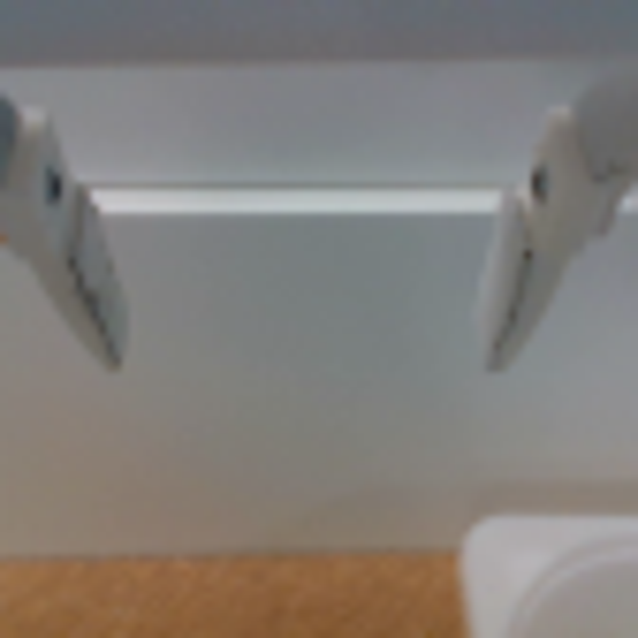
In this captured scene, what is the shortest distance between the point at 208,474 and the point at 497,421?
0.159 meters

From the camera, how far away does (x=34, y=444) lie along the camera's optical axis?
16.61 inches

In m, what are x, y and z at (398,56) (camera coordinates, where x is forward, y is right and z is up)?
(0.326, 0.029, 0.107)

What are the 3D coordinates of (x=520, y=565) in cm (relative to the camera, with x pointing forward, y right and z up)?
(40.5, 9.7, -12.4)

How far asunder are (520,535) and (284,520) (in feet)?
0.437

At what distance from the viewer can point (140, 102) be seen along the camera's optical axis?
333 millimetres

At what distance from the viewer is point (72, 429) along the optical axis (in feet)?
1.366

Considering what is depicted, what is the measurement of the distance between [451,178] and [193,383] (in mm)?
161

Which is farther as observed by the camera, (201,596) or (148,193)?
(201,596)

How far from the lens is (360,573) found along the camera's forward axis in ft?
1.514

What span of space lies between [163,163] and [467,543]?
25.2cm

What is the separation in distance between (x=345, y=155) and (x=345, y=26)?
0.178 feet

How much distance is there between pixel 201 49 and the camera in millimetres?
322

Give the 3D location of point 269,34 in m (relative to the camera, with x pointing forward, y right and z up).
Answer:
(0.319, -0.023, 0.114)

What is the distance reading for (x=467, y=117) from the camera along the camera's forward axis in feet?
1.119

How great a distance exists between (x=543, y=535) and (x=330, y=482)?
0.380ft

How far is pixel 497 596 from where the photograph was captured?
401 millimetres

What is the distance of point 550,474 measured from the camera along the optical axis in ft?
1.466

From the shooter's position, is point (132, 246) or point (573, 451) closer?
point (132, 246)

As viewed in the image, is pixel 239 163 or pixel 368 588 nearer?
pixel 239 163

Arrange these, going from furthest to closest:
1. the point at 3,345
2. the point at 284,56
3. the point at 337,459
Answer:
the point at 337,459 > the point at 3,345 > the point at 284,56

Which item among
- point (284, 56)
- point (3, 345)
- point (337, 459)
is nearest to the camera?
point (284, 56)

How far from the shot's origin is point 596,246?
0.363 metres
